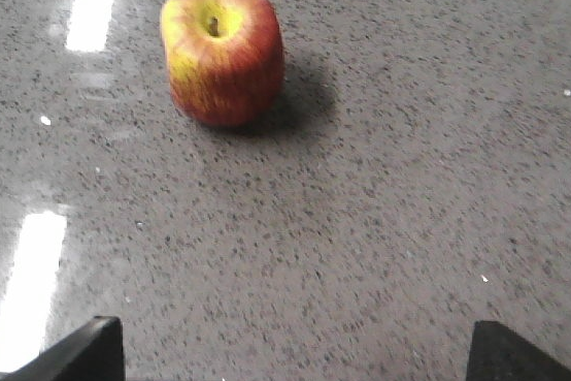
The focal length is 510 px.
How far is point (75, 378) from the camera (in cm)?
9.2
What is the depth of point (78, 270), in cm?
28.2
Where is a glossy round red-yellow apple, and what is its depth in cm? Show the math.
Position in the image: (223, 43)
Opposite edges: (166, 61), (283, 61)
Span in pixels = 283 − 166 = 117 px
True span ≈ 6.1 cm
Depth = focal length × true span ÷ span in pixels = 510 × 6.1 ÷ 117 = 26.6 cm
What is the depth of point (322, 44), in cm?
34.3
